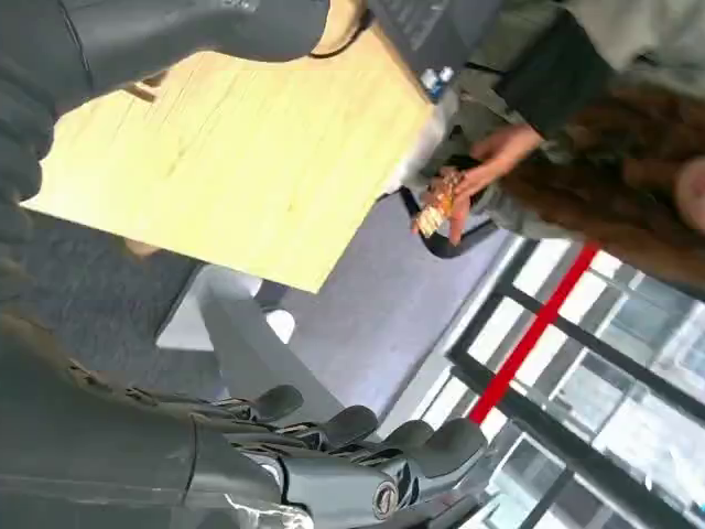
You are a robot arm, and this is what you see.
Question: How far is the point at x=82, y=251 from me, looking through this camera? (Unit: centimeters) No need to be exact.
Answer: About 133 cm

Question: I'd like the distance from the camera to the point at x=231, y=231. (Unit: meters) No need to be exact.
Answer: About 0.51 m

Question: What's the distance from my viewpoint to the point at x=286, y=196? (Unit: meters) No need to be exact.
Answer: About 0.54 m

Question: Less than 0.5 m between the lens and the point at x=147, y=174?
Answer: Yes

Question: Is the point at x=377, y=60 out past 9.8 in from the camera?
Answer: Yes

